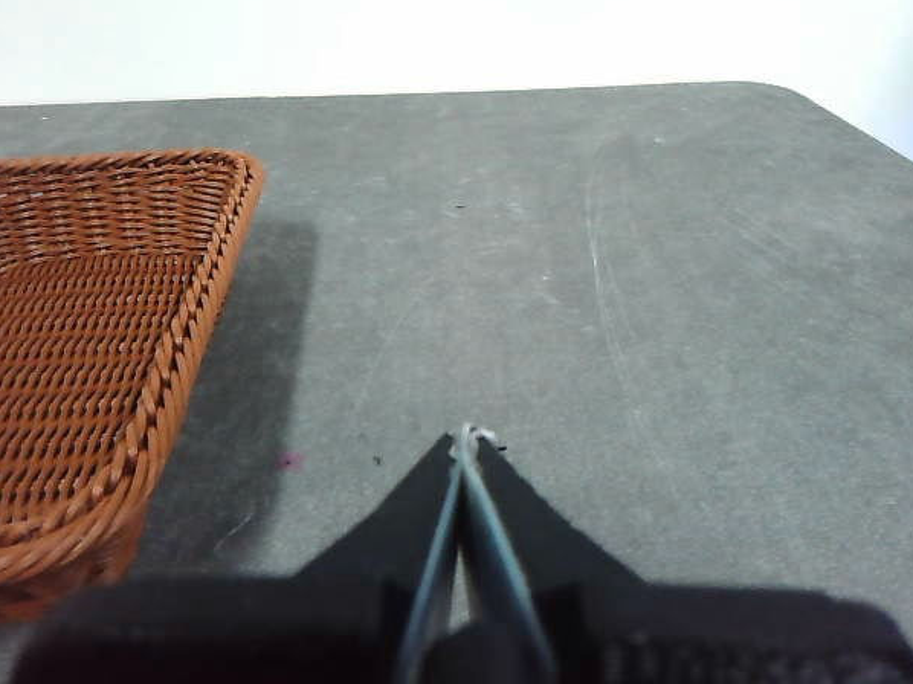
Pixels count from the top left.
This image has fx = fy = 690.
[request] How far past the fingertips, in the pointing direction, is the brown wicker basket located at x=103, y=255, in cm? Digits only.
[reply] 27.7
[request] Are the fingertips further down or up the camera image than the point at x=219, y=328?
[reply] down
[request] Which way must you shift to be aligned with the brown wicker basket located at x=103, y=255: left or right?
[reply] left
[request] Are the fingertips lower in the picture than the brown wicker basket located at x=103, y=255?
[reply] yes
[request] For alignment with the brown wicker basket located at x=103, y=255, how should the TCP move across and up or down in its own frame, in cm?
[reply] left 21.5, down 4.2
